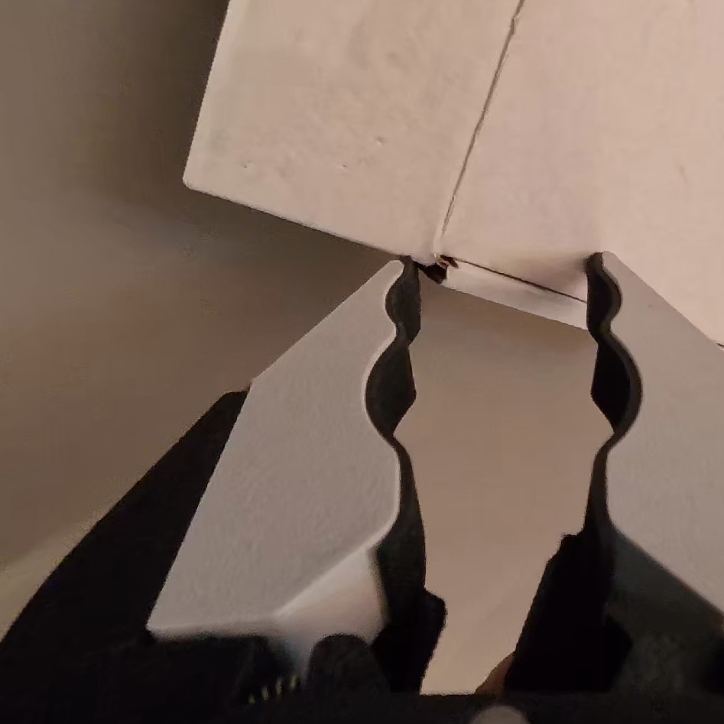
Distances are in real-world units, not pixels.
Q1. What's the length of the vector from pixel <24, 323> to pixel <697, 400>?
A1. 16 centimetres

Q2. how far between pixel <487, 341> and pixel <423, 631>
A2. 12 centimetres

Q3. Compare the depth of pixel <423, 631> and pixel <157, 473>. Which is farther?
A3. pixel <423, 631>

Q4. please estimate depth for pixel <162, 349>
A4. 18 centimetres

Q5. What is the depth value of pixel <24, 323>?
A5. 17 centimetres

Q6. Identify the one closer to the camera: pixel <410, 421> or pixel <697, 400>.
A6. pixel <697, 400>

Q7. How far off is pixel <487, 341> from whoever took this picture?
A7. 20 centimetres

